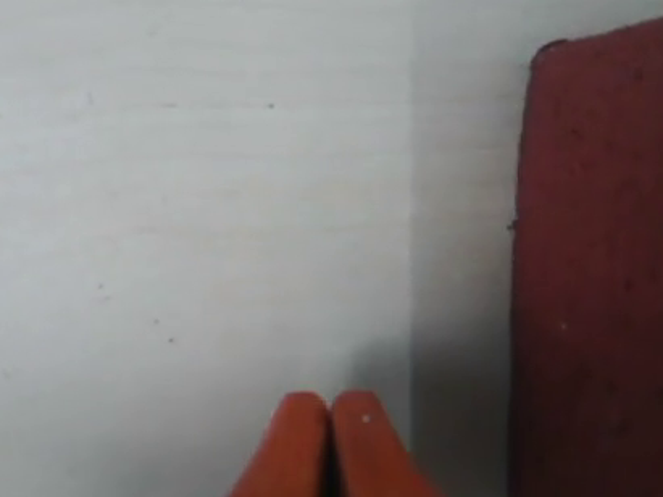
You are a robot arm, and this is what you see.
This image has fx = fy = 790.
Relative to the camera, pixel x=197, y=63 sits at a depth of 13.2 centimetres.
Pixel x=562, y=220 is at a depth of 12.7 centimetres.
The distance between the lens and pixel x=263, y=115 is 13.6 centimetres.
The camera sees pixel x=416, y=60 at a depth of 14.0 centimetres.
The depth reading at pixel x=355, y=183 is 14.1 centimetres.
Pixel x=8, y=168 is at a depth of 12.8 centimetres.
